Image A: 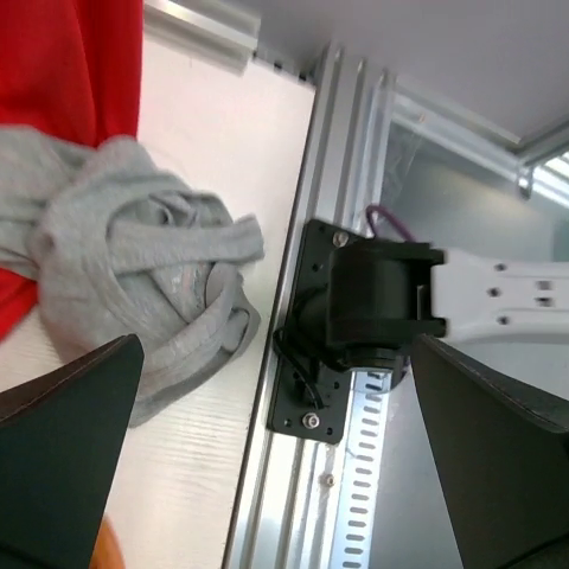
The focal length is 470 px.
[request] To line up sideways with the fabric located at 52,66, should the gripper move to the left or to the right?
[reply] left
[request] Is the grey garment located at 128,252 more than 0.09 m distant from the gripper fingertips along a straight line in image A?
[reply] yep
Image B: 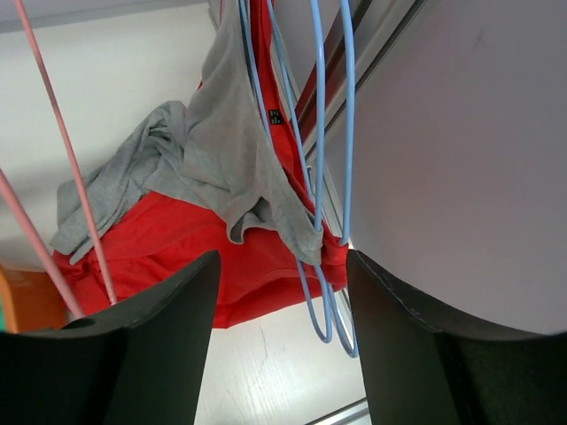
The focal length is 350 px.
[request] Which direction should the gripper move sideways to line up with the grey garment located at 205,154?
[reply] left
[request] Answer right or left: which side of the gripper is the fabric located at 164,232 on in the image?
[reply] left
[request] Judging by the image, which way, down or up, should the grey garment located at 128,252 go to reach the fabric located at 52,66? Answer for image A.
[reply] up
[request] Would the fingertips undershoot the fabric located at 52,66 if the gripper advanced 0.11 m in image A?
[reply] yep
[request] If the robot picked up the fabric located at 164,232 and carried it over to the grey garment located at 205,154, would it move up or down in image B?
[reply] up
